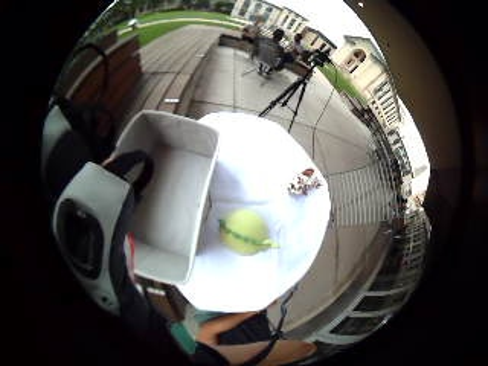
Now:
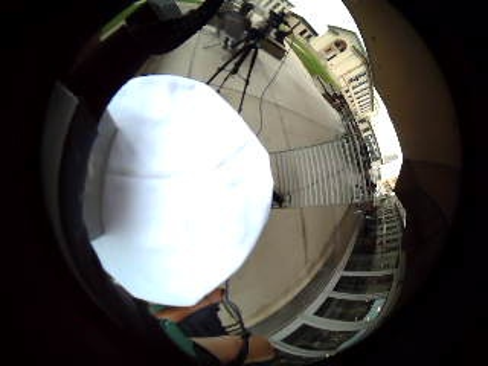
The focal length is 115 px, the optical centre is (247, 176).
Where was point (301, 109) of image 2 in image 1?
[334, 129]
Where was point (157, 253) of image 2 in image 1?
[245, 263]
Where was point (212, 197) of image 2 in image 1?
[289, 218]
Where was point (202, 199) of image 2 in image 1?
[282, 219]
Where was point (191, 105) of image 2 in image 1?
[271, 144]
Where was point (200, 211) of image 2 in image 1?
[281, 228]
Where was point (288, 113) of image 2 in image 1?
[323, 134]
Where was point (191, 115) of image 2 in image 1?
[272, 152]
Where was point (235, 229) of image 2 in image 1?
[302, 242]
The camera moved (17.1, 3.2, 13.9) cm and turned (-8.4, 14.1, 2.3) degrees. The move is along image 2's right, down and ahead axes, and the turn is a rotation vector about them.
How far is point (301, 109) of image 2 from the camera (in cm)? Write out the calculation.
Match in image 1: (334, 129)
Lens distortion: too large to triangulate
Depth by eye ≈ 220.7 cm
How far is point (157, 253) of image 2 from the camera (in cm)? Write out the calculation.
Match in image 1: (245, 263)
Lens distortion: too large to triangulate
Depth by eye ≈ 22.8 cm
